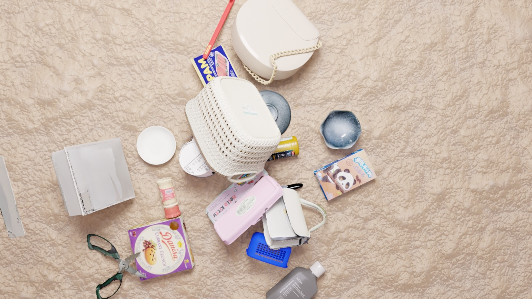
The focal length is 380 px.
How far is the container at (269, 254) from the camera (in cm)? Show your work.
Edge pixels: (249, 242), (289, 259)
Physical size: about 11.5 cm
Size in pixels = sqrt((289 - 249)^2 + (259 - 242)^2) = 43 px
Distance = focal length * physical size / size in pixels = 380 * 11.5 / 43 = 101.6 cm
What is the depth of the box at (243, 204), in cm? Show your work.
Edge pixels: (214, 228), (274, 179)
Physical size: about 20.4 cm
Size in pixels = sqrt((274 - 214)^2 + (228 - 179)^2) = 77 px
Distance = focal length * physical size / size in pixels = 380 * 20.4 / 77 = 100.7 cm
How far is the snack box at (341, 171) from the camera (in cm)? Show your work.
Edge pixels: (320, 186), (370, 162)
Physical size: about 15.4 cm
Size in pixels = sqrt((370 - 320)^2 + (186 - 162)^2) = 55 px
Distance = focal length * physical size / size in pixels = 380 * 15.4 / 55 = 106.4 cm
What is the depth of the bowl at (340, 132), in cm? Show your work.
Edge pixels: (320, 129), (361, 129)
Physical size: about 11.2 cm
Size in pixels = 361 - 320 = 41 px
Distance = focal length * physical size / size in pixels = 380 * 11.2 / 41 = 103.8 cm
